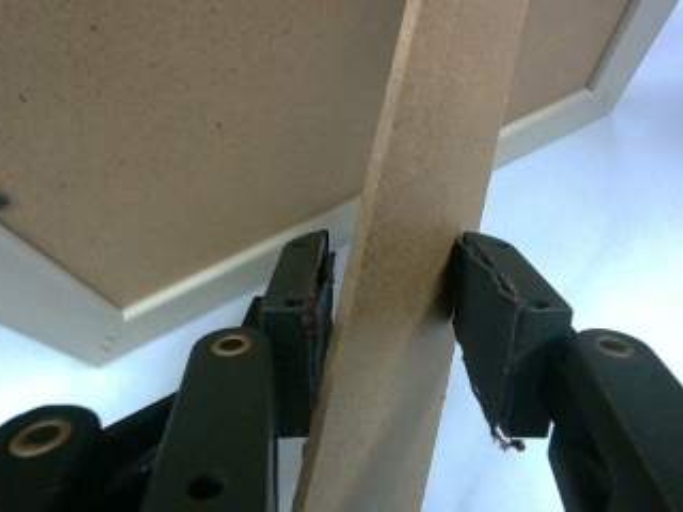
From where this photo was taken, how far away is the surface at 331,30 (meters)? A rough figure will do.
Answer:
It's 0.12m away.
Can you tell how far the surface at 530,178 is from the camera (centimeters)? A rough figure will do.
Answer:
21cm, roughly.
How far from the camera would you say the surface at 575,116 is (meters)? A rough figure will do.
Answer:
I'd say 0.21m.
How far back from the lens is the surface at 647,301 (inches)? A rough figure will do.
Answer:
Roughly 7in.
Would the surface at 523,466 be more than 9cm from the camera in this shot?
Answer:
Yes
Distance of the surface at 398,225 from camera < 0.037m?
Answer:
No
